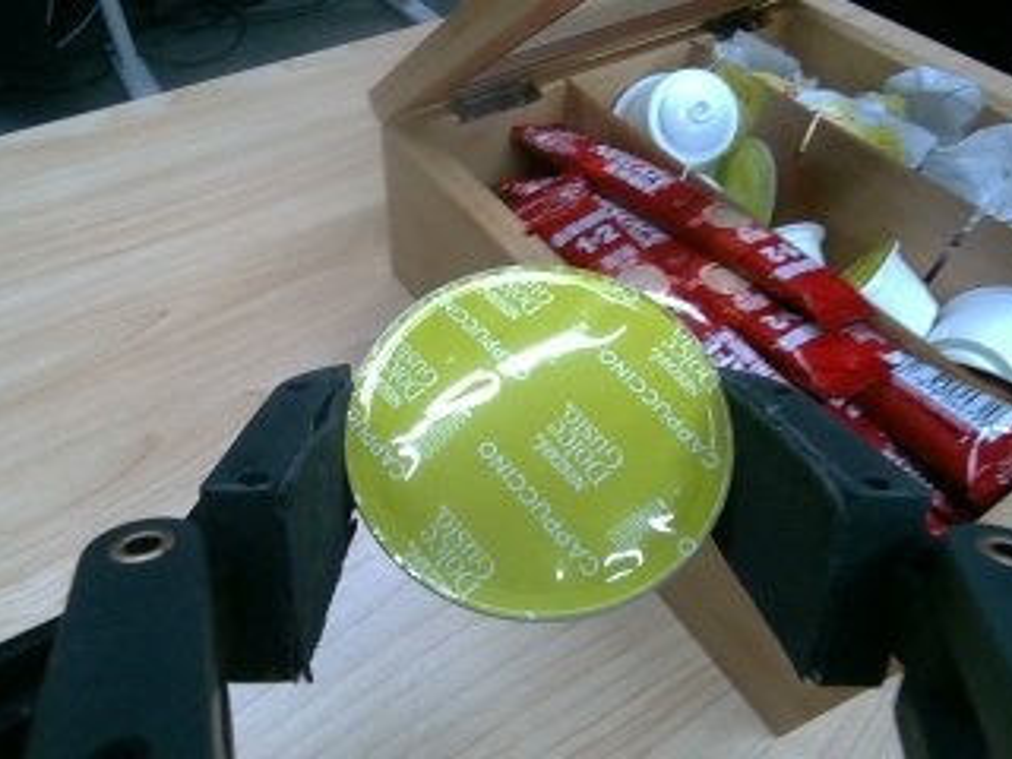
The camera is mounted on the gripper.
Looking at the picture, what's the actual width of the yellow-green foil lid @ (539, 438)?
5 cm.
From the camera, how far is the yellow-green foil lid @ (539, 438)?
8 cm.
